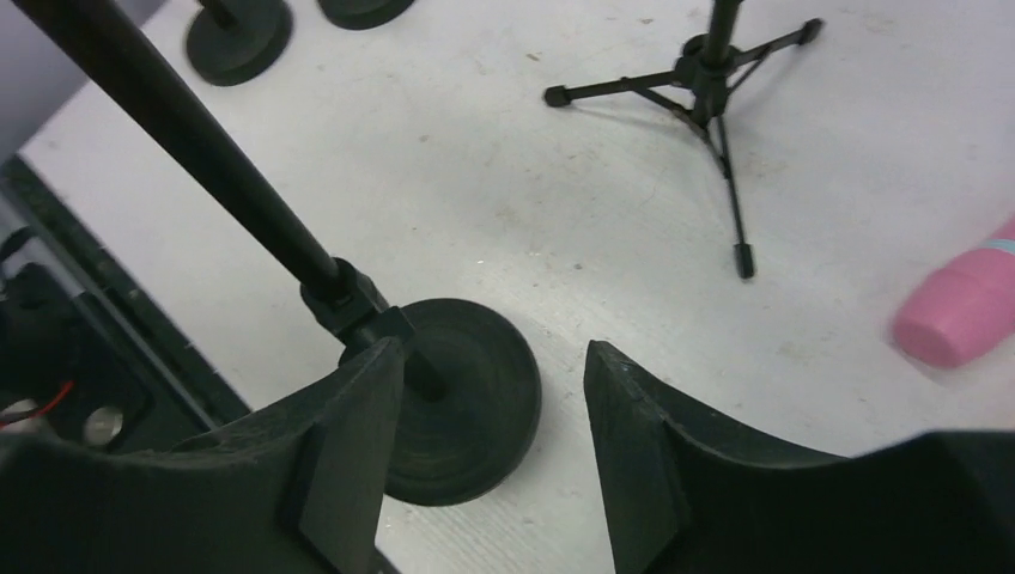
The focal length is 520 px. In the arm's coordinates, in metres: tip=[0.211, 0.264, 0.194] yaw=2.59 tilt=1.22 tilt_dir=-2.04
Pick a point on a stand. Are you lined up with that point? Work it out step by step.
Stand: at (710, 62)
Going straight down, the gripper lands at: (564, 415)
Error right in the picture ≈ 0.100 m
Error up in the picture ≈ 0.190 m
Picture right, in the arm's axes = (cos(yaw), sin(yaw)) = (cos(2.59), sin(2.59)) = (-0.852, 0.524)
Picture up, in the arm's axes = (-sin(yaw), cos(yaw)) = (-0.524, -0.852)
Move = error right × picture right + error up × picture up = 0.100 × (-0.852, 0.524) + 0.190 × (-0.524, -0.852) = (-0.185, -0.109) m
Target = tip + move = (0.211, 0.264) + (-0.185, -0.109) = (0.026, 0.155) m
Distance to move = √((-0.185)² + (-0.109)²) = 0.215 m
Lined up (within 0.02 m)? 0.215 ≥ 0.02, so no
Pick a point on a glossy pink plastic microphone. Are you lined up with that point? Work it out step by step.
Glossy pink plastic microphone: at (953, 323)
Going straight down, the gripper lands at: (564, 415)
Error right in the picture ≈ 0.206 m
Error up in the picture ≈ 0.037 m
Picture right, in the arm's axes = (cos(yaw), sin(yaw)) = (cos(2.59), sin(2.59)) = (-0.852, 0.524)
Picture up, in the arm's axes = (-sin(yaw), cos(yaw)) = (-0.524, -0.852)
Move = error right × picture right + error up × picture up = 0.206 × (-0.852, 0.524) + 0.037 × (-0.524, -0.852) = (-0.195, 0.076) m
Target = tip + move = (0.211, 0.264) + (-0.195, 0.076) = (0.016, 0.340) m
Distance to move = √((-0.195)² + 0.076²) = 0.209 m
Lined up (within 0.02 m)? 0.209 ≥ 0.02, so no
